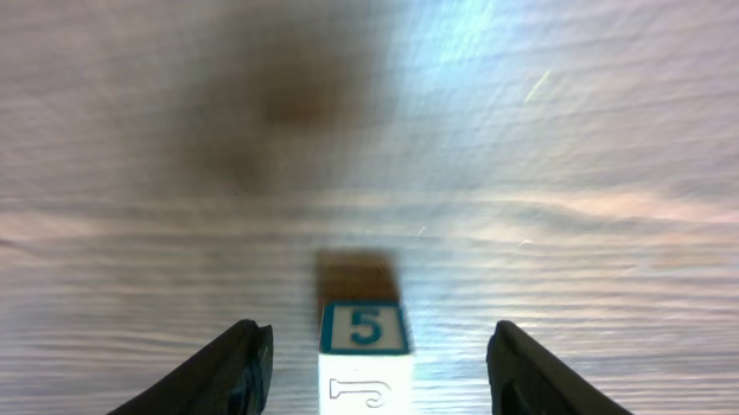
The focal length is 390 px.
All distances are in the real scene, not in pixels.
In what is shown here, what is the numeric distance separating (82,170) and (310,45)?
0.09m

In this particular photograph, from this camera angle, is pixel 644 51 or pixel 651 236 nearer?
pixel 644 51

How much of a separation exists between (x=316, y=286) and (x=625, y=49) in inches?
5.09

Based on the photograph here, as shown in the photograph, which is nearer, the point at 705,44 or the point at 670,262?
the point at 705,44

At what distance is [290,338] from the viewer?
15.0 cm

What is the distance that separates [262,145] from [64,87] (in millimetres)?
62

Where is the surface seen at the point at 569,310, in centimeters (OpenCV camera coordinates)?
(7.9, 4.0, 15.2)

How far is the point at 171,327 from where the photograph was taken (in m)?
0.15

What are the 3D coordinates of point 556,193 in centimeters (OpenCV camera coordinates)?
(6.6, -0.5, 13.5)

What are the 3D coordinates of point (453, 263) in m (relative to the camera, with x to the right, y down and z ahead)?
(0.031, 0.021, 0.143)

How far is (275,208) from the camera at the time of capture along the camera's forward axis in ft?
0.43

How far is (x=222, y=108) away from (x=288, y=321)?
0.08 metres

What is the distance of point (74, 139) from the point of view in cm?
12.1

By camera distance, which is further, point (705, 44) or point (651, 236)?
point (651, 236)

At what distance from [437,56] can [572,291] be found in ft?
0.34

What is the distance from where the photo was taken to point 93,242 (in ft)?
0.43

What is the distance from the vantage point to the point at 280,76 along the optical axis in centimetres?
11.8

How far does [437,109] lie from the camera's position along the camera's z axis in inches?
4.88

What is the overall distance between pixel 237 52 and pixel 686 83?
0.470ft

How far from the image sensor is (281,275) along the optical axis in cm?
14.0

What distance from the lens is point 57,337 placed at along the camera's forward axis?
145mm
